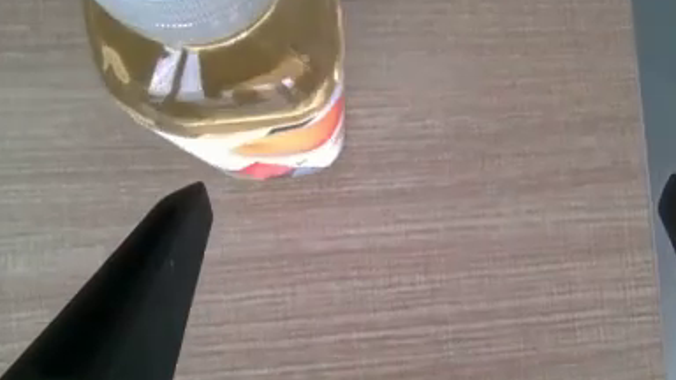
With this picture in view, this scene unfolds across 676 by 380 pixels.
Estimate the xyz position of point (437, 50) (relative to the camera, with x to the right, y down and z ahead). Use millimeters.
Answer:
(47, -66, 272)

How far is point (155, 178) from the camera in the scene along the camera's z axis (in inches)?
10.22

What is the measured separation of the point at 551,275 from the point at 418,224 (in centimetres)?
6.9

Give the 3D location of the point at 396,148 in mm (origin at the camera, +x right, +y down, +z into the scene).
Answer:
(28, -19, 267)

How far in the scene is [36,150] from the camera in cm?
26.0

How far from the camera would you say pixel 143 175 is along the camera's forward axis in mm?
259

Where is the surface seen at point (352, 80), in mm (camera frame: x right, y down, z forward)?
(8, -51, 270)

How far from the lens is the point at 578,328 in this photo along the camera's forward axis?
26.0 centimetres

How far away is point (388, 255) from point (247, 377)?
0.083 metres

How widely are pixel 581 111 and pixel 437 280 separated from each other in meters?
0.108

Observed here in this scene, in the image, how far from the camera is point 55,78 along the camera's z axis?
264 millimetres

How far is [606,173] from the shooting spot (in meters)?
0.269

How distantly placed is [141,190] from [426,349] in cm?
14.6

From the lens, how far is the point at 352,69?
27.0 cm

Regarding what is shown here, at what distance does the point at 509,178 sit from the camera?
0.269 metres

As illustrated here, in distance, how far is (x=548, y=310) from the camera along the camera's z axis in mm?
262

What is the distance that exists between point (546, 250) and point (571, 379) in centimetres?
6.2

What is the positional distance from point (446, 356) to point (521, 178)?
0.301 ft
